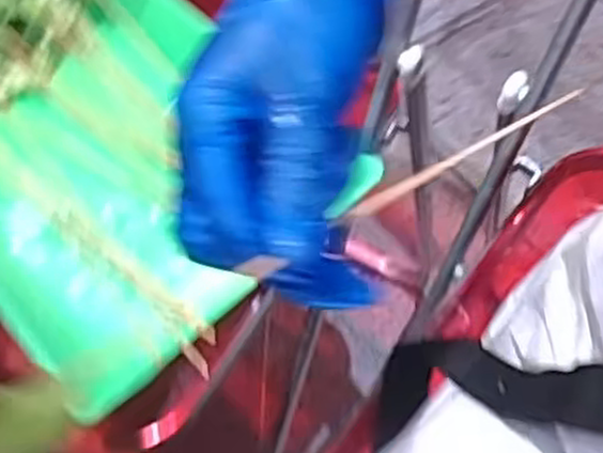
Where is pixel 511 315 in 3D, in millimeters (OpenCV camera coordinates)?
(122, 52, 496)

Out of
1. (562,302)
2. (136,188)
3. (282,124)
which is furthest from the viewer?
(136,188)

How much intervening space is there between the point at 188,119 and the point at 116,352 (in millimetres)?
340

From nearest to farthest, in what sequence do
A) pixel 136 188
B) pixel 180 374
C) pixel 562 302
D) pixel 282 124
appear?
pixel 282 124 < pixel 562 302 < pixel 180 374 < pixel 136 188

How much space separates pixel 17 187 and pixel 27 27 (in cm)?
14.1

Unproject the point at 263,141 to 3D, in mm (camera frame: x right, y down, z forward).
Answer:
(-12, -27, 261)

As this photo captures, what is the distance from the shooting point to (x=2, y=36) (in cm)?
67.2

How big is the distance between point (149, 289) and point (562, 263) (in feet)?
0.950

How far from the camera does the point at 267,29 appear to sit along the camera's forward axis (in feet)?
0.849

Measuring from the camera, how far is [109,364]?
55.9 cm

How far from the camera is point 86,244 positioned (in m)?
0.625

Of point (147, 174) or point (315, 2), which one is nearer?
point (315, 2)

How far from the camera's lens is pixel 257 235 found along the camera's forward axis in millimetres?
256

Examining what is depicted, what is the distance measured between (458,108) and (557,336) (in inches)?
30.78

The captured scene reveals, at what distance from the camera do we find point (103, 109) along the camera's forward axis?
684 millimetres

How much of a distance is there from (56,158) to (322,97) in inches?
17.67

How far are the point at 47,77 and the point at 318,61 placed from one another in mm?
517

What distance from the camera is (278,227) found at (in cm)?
25.5

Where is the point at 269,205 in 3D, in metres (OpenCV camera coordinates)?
(-0.010, -0.006, 0.258)

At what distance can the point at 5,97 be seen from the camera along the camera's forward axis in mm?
690

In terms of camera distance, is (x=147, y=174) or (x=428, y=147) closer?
(x=147, y=174)

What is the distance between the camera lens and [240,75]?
256 mm
